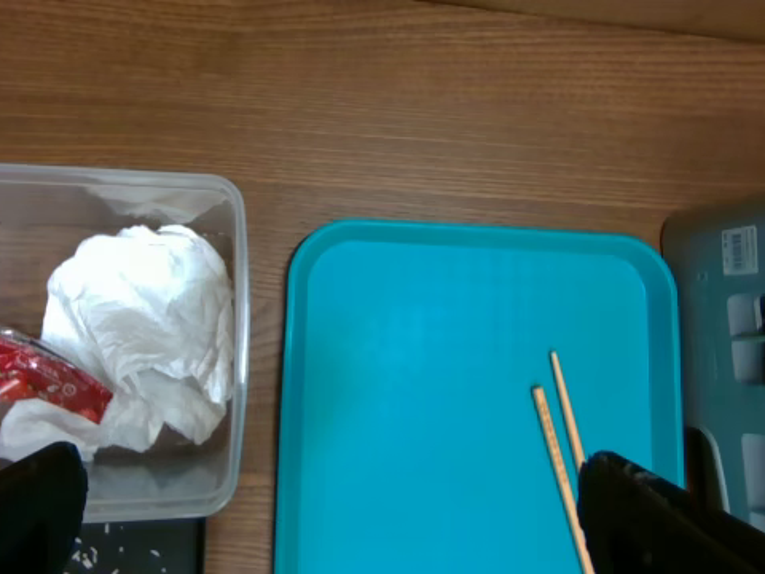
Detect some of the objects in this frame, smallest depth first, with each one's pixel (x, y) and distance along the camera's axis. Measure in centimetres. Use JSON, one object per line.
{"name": "blue plastic tray", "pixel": [410, 439], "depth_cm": 38.1}
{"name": "wooden chopstick", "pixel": [557, 458], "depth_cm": 39.0}

